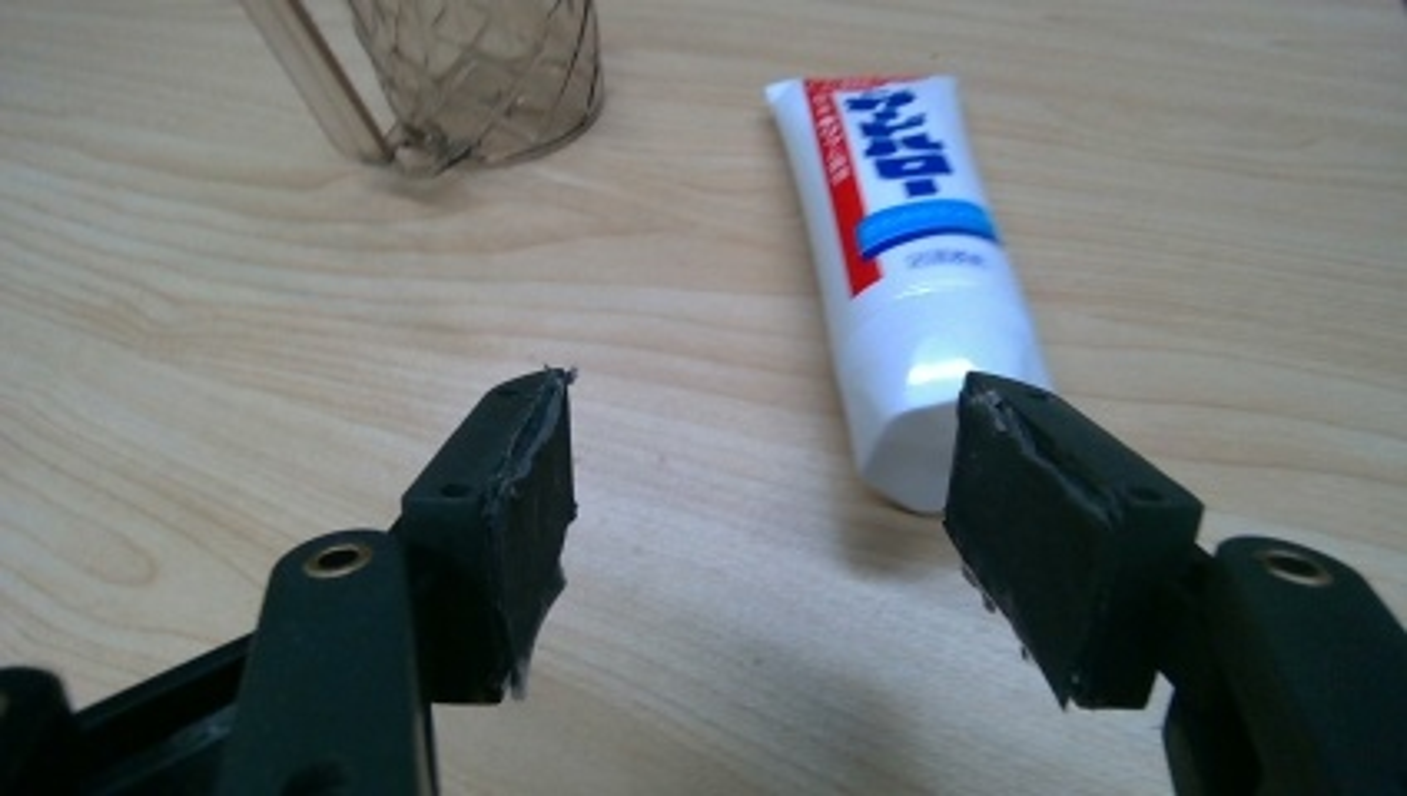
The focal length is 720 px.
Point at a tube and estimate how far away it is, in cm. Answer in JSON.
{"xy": [904, 250], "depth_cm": 14.3}
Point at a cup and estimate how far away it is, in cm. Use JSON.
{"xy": [482, 77], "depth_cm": 20.7}
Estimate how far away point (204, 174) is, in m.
0.24
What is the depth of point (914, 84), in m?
0.21
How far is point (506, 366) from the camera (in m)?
0.18
